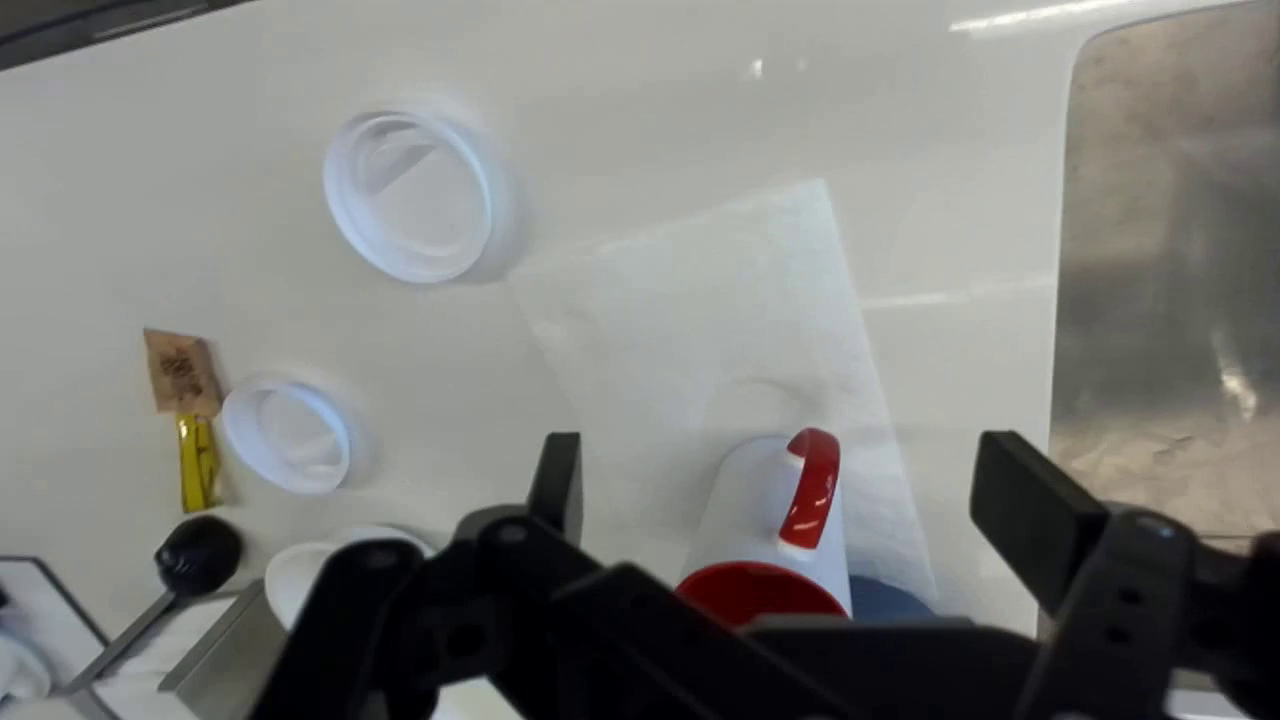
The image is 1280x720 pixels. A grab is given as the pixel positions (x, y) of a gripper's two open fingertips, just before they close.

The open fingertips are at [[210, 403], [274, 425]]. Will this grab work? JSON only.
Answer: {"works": true}

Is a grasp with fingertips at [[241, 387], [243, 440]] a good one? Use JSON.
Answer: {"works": false, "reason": "finger_hits_object"}

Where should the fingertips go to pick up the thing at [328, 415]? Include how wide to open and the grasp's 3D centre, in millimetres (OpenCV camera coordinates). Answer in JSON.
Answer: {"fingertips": [[315, 450], [356, 487]], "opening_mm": 39, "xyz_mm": [-221, 76, 528]}

